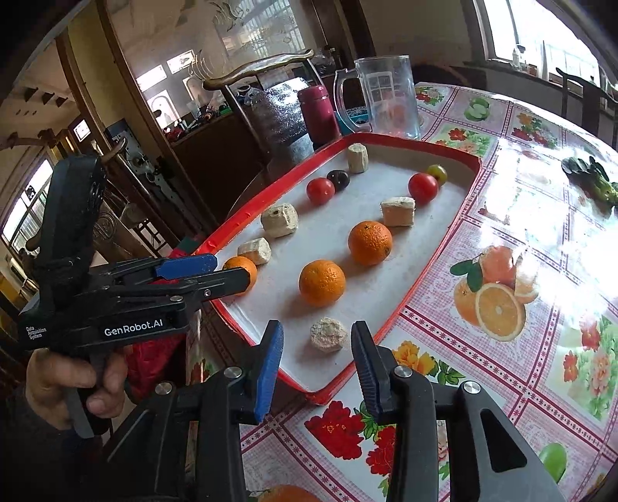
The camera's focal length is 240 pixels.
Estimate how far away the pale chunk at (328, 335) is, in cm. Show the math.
True size ≈ 2.3 cm
Opposite edges: (328, 317), (328, 352)
Size in pixels = 352 − 317 = 35 px
Distance from the camera = focal length × true size ÷ size in pixels = 240 × 2.3 ÷ 35 = 15.8 cm
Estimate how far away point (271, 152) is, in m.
0.70
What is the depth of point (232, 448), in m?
0.05
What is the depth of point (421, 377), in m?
0.07
